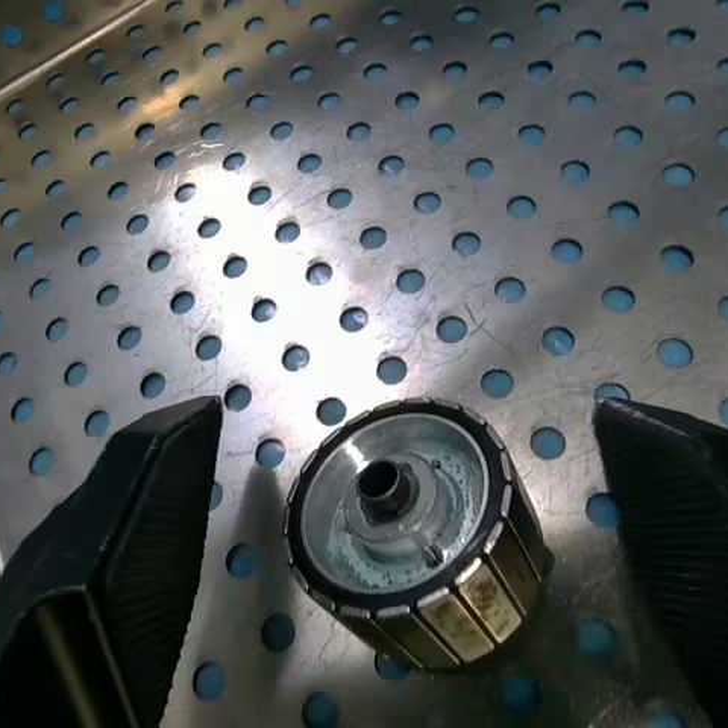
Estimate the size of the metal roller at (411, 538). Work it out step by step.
Physical size ≈ 4.0 cm
Edge pixels: (358, 417), (466, 663)
Size in pixels = √((466 - 358)² + (663 - 417)²) = 269 px
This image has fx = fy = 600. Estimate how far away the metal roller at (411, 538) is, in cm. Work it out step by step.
Depth = focal length × physical size / size in pixels = 600 × 4.0 / 269 = 8.9 cm
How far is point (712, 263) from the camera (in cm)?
11.8
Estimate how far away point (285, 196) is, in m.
0.150
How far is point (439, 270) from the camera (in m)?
0.131
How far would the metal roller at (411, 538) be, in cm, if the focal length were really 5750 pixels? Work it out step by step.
Depth = focal length × physical size / size in pixels = 5750 × 4.0 / 269 = 85.5 cm
